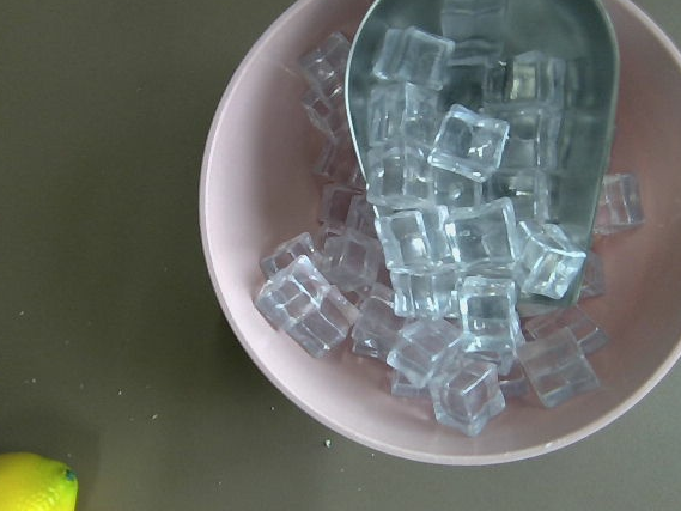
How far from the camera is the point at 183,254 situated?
31.7cm

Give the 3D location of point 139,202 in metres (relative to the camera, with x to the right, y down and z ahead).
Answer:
(-0.117, -0.031, 0.318)

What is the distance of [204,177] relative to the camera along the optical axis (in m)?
0.22

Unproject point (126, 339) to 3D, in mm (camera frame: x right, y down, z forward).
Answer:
(-123, 48, 317)

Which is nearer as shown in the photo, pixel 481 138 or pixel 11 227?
pixel 481 138

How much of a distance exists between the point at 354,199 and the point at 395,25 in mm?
85

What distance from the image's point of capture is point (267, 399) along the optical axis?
313 mm

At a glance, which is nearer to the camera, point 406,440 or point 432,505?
point 406,440

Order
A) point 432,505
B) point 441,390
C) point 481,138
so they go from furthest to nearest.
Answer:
1. point 432,505
2. point 441,390
3. point 481,138

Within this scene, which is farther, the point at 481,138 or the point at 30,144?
the point at 30,144

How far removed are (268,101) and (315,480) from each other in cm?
20.7

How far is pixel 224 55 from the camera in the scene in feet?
1.04

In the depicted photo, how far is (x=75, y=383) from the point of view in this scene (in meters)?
0.32

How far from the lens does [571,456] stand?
0.31 metres

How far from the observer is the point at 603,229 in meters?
0.26

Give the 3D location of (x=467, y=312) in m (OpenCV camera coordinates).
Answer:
(0.051, 0.023, 0.225)

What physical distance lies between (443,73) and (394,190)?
52 millimetres

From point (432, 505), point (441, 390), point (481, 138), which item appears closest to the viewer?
point (481, 138)

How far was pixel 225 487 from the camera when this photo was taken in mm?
313

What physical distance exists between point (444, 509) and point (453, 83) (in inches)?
8.90

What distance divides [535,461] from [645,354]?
11.5 centimetres

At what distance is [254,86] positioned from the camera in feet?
0.75

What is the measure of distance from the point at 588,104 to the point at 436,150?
5.8cm
